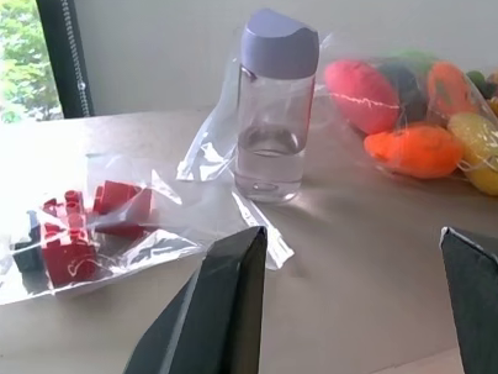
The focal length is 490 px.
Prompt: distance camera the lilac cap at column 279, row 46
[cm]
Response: Approximately 31.5 centimetres

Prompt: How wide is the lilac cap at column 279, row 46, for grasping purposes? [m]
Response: Approximately 0.052 metres

